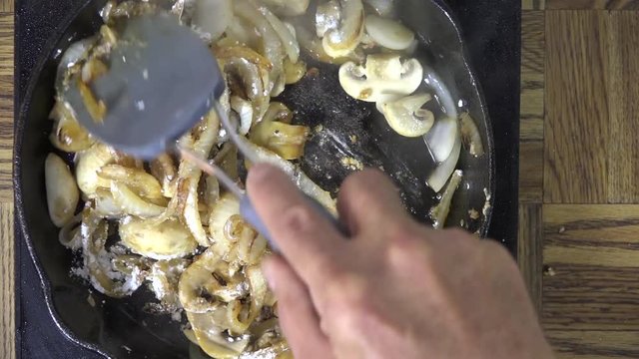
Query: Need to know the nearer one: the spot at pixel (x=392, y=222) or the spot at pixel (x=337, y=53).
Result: the spot at pixel (x=392, y=222)
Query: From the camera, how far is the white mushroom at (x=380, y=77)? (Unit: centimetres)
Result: 60.4 cm
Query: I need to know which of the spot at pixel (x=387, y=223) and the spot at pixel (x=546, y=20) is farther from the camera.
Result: the spot at pixel (x=546, y=20)
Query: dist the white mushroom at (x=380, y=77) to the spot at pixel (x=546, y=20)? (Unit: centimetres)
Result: 10.9 cm
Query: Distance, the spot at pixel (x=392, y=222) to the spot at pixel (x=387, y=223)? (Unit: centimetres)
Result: 0.2 cm
